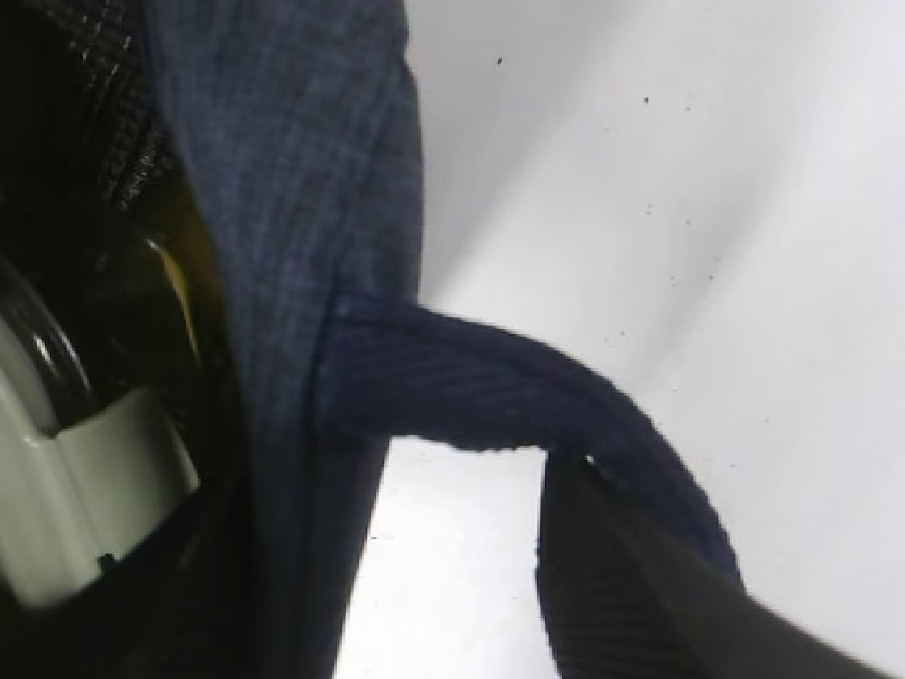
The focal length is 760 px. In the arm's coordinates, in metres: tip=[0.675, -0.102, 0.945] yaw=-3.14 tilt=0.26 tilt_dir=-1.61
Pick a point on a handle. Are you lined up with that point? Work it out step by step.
Handle: pixel (531, 391)
Going straight down, the gripper lands at: (389, 349)
Offset right in the picture ~ 0.016 m
Offset up in the picture ~ 0.023 m (measured in the arm's xy plane; from this camera angle, the point appears below the landing spot)
Picture right, in the arm's axes = (cos(yaw), sin(yaw)) = (cos(-3.14), sin(-3.14)) = (-1.000, -0.002)
Picture up, in the arm's axes = (-sin(yaw), cos(yaw)) = (0.002, -1.000)
Move = offset right * picture right + offset up * picture up = 0.016 * (-1.000, -0.002) + 0.023 * (0.002, -1.000) = (-0.016, -0.023) m
Goal = tip + move = (0.675, -0.102) + (-0.016, -0.023) = (0.659, -0.125) m
Distance to move = sqrt((-0.016)**2 + (-0.023)**2) = 0.028 m
Lined up (within 0.02 m)? 0.028 >= 0.02, so no
